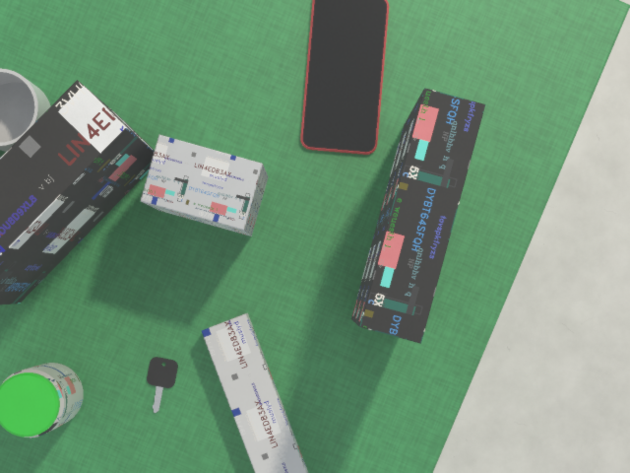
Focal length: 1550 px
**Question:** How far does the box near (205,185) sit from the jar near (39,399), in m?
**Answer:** Close to 0.24 meters.

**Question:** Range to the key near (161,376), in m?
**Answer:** 1.48 meters, roughly.

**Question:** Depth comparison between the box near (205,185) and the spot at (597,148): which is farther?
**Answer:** The spot at (597,148) is farther.

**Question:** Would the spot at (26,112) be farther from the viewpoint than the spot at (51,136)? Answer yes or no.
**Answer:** Yes

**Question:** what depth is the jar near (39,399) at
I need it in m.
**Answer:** Looks like 1.35 meters.

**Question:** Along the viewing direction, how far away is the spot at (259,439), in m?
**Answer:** 1.44 meters.

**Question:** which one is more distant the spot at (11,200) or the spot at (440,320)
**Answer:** Looks like the spot at (440,320).

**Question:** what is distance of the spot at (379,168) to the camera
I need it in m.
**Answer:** About 1.49 meters.

